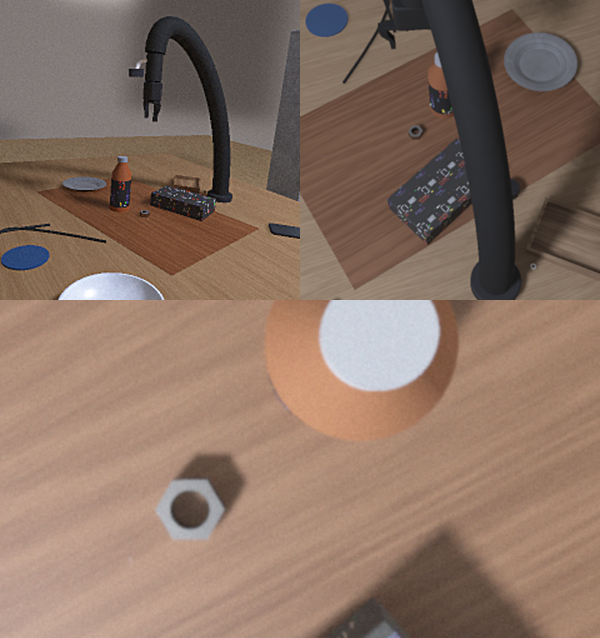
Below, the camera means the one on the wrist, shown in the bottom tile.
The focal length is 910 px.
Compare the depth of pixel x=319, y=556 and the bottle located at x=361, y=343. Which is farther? pixel x=319, y=556
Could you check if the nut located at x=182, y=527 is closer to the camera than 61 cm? yes
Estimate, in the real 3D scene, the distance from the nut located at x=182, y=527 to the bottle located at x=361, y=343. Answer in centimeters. 17.7 cm
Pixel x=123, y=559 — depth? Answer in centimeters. 40.0 cm
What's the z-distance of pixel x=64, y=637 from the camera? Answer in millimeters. 402 mm
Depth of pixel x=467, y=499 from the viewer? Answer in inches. 15.9 in
